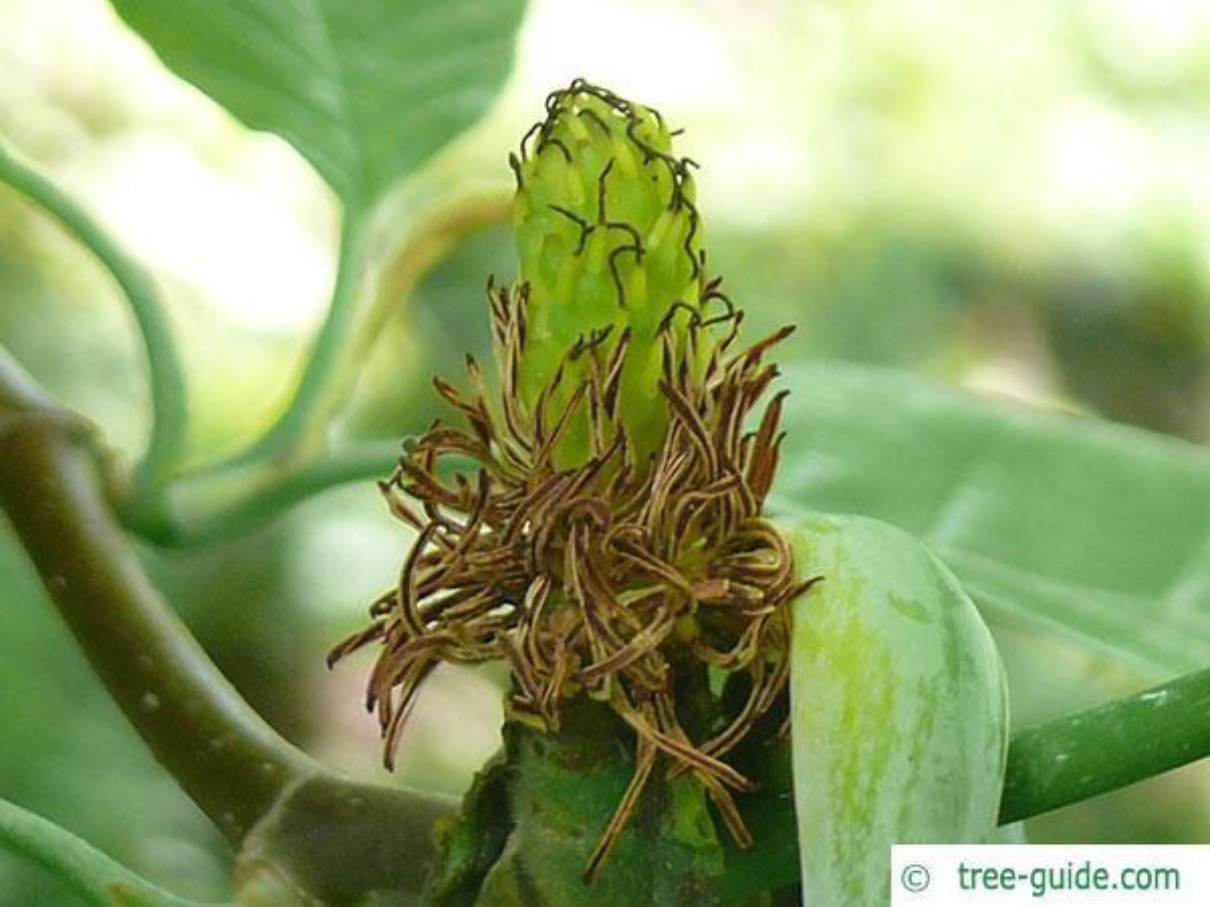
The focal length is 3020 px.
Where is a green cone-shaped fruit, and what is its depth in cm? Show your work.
Position in the image: (603, 246)
Edges: (579, 460), (599, 89)
Size in pixels = √((599 - 579)² + (460 - 89)²) = 372 px
True size ≈ 2.6 cm
Distance from the camera = focal length × true size / size in pixels = 3020 × 2.6 / 372 = 21.1 cm
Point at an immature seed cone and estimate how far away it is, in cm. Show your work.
Position in the image: (601, 476)
Edges: (589, 869), (608, 95)
Size in pixels = √((608 - 589)² + (869 - 95)²) = 774 px
True size ≈ 5.4 cm
Distance from the camera = focal length × true size / size in pixels = 3020 × 5.4 / 774 = 21.1 cm
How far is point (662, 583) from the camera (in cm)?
21.2
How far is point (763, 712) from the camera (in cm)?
20.8
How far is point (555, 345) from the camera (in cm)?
21.0
